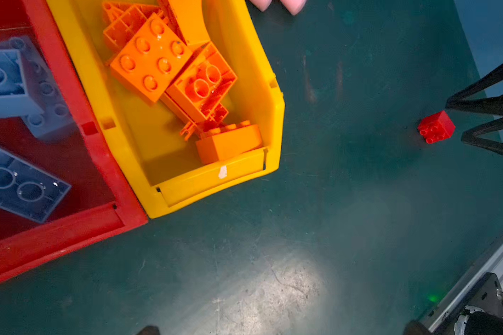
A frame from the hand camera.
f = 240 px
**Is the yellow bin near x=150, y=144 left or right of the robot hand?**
left

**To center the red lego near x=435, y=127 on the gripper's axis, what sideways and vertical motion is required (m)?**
0.22 metres right, 0.02 metres up

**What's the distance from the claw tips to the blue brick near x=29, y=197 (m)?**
0.19 metres

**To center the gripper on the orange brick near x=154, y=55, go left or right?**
left

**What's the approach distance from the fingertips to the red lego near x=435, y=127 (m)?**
0.27 metres

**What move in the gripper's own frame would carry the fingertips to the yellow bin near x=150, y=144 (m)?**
0.11 metres left, 0.03 metres up, 0.15 metres forward

